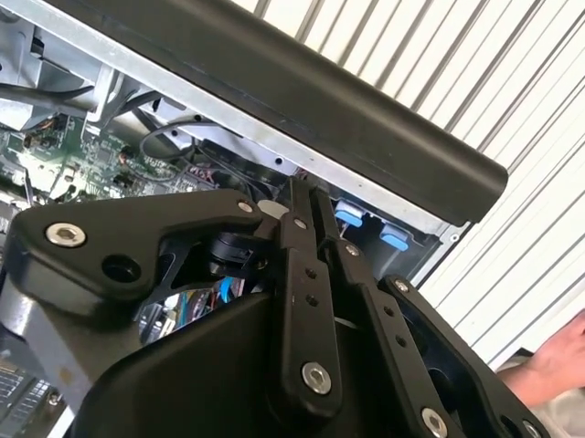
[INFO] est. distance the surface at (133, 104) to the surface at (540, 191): 37 centimetres
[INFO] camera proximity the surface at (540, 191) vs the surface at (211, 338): The surface at (211, 338)
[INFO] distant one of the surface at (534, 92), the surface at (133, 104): The surface at (534, 92)
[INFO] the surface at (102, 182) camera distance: 35 centimetres
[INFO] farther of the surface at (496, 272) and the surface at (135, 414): The surface at (496, 272)
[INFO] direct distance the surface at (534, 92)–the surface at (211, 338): 36 centimetres
